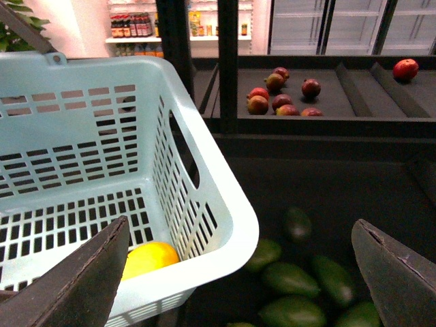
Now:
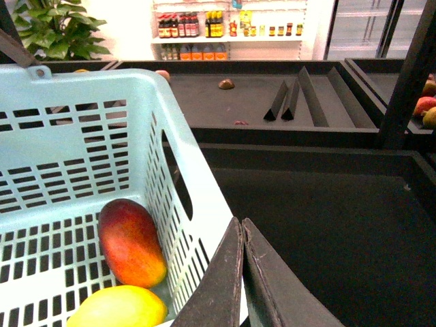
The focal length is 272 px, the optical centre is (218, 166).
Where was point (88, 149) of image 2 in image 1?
[99, 132]
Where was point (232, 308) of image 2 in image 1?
on the gripper
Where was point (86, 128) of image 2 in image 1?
[98, 112]
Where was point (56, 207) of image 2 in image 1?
[70, 188]
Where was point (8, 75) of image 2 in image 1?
[28, 61]
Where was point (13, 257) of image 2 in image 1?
[32, 234]
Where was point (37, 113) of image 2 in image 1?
[54, 97]
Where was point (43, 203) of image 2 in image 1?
[58, 184]
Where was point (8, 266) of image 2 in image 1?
[28, 241]
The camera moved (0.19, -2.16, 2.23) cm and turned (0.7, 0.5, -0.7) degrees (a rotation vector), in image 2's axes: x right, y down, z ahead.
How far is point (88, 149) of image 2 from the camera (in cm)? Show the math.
In image 1: (99, 132)
Lens distortion: small
With the camera's turn undone = (99, 132) rotated by (-0.7, -0.5, 0.7) degrees = (97, 134)
Shift in y = 134 - 149 = -15 px
Pixels from centre = 134 - 166 = -32 px
Depth = (focal length · move down - pixels from centre · move ahead) / shift = (272 · (-2.16) - (-32) · 2.23) / (-15) = (-587.52 - (-71.36)) / (-15) = -516.16 / (-15) = 34.4 cm
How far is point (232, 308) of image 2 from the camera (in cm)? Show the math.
In image 1: it moves with the camera, so can't triangulate
Depth ≈ 6.0 cm
